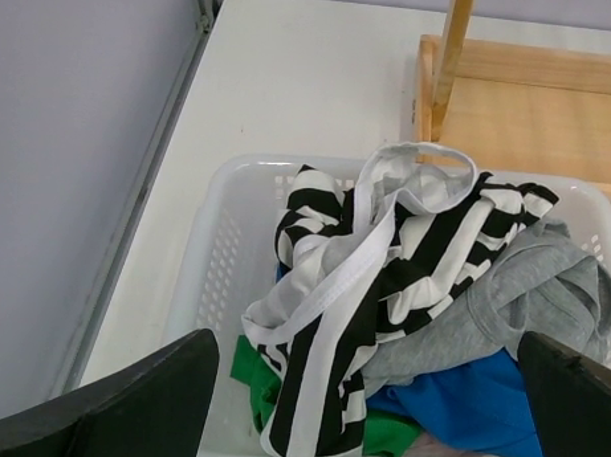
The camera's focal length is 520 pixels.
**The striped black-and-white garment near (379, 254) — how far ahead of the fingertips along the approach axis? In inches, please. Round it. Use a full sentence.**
Moving straight along its axis, the tool tip reaches the level of the striped black-and-white garment near (379, 254) after 4 inches.

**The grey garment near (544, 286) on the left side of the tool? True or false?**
false

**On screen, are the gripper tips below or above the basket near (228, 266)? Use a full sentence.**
The gripper tips appear below the basket near (228, 266) in the photo.

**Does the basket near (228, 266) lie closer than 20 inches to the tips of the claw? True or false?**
true

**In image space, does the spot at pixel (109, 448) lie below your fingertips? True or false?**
True.

